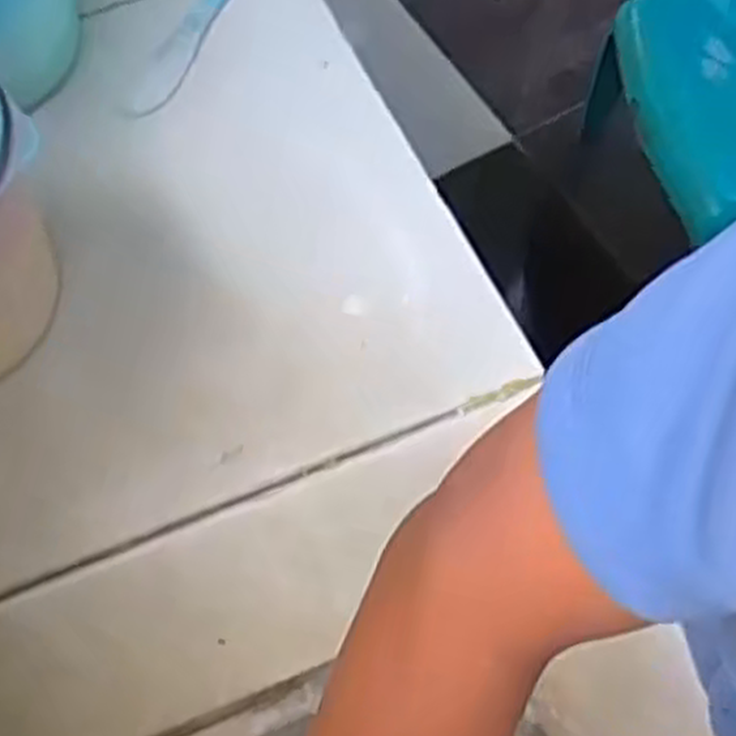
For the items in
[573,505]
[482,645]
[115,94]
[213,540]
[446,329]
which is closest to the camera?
[573,505]

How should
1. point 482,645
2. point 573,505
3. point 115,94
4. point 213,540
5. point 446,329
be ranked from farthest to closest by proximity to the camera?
point 115,94 > point 446,329 > point 213,540 > point 482,645 > point 573,505

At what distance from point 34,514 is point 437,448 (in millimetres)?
244

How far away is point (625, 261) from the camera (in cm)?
183.3

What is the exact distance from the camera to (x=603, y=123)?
1.718 metres

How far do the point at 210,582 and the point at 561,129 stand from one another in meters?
1.370

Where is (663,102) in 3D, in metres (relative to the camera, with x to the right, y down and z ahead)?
(0.393, -0.353, 1.392)

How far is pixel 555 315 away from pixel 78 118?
131.7cm

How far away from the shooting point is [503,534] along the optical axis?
299 mm

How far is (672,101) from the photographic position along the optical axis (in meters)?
1.396

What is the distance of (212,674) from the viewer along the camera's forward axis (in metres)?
0.527

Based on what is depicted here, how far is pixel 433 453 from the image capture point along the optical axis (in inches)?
22.88

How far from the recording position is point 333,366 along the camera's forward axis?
0.609 metres

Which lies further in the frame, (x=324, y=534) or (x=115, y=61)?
(x=115, y=61)

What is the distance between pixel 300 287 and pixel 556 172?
1238 mm

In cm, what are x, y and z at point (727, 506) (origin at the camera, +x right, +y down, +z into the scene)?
(8.6, 3.4, 24.3)

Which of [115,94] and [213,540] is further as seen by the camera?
[115,94]

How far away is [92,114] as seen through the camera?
68.2 cm

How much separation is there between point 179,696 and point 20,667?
0.092 m

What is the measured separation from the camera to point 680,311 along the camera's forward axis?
26.2 cm

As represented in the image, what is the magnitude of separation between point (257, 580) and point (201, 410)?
0.108 metres

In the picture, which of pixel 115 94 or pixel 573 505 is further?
pixel 115 94

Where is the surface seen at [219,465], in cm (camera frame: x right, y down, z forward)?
(-9.0, 5.9, 58.0)
